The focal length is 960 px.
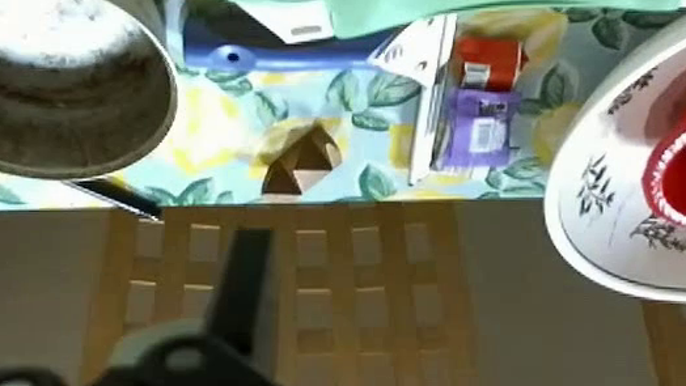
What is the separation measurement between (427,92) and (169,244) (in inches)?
13.02

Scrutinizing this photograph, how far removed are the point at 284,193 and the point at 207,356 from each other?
62.5 centimetres

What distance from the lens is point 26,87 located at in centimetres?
64.5

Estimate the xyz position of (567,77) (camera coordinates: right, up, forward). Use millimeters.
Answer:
(155, 80, 655)

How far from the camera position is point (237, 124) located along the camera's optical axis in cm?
67.9

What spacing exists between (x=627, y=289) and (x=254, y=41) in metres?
0.36

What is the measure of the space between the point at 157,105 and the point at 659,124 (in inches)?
13.77

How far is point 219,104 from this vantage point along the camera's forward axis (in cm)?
66.1

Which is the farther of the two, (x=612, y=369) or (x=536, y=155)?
(x=612, y=369)

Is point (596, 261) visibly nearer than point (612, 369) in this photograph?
Yes

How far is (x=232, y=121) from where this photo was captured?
2.217 ft

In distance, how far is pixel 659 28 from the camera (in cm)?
62.2

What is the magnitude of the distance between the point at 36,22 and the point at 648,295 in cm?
50.0

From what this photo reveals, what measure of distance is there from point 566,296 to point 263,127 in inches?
36.37

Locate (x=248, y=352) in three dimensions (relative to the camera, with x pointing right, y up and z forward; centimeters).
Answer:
(-1.2, -2.1, 12.8)

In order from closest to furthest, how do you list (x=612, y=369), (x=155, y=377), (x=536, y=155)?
(x=155, y=377) < (x=536, y=155) < (x=612, y=369)

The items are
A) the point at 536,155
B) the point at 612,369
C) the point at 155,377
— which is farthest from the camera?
the point at 612,369

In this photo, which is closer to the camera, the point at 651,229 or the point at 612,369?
the point at 651,229

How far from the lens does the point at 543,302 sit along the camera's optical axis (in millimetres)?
1481

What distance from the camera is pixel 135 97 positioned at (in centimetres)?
64.5

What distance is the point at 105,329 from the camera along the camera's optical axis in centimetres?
84.5

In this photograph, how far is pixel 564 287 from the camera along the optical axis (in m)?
1.50

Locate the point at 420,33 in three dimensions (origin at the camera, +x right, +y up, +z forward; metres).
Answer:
(0.049, 0.100, 0.597)
